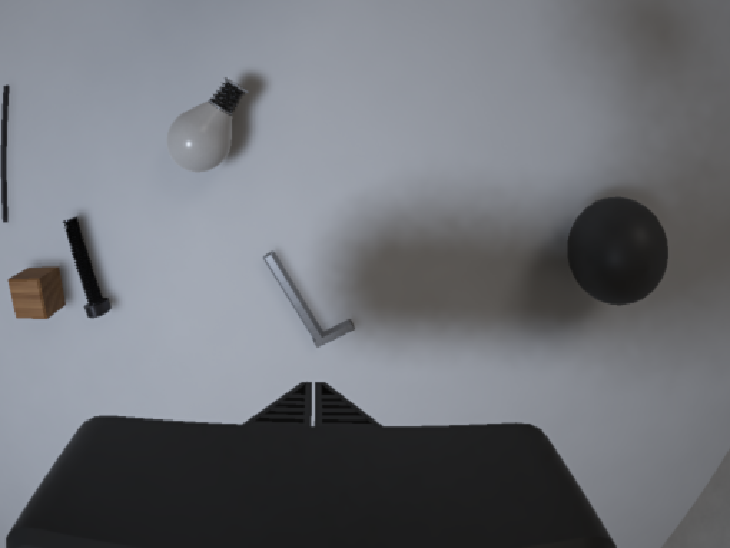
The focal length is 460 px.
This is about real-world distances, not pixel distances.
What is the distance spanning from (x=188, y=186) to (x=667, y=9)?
300mm

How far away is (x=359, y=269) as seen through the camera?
0.24 metres

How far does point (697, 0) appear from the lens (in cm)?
20.4

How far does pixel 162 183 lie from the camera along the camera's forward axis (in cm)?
22.2

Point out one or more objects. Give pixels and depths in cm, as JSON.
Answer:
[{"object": "bolt", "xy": [86, 271], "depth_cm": 22.1}, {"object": "hex key", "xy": [302, 305], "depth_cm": 24.2}, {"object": "block", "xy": [36, 292], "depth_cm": 20.8}, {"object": "ball", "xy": [617, 251], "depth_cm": 19.6}, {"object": "bulb", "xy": [205, 130], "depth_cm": 18.9}]

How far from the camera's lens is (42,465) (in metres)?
0.27

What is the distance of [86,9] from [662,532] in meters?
0.62

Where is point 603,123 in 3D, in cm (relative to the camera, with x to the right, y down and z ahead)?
(13.5, -8.6, 22.7)

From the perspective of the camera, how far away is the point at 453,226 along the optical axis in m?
0.24

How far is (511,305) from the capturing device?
0.26 metres

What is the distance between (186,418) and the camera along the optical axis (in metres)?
0.27

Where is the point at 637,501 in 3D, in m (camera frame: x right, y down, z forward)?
(0.248, 0.194, 0.324)

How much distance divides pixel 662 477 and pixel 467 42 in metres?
0.37

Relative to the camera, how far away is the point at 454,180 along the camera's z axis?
0.23 metres

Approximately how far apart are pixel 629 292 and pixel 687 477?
0.890 ft
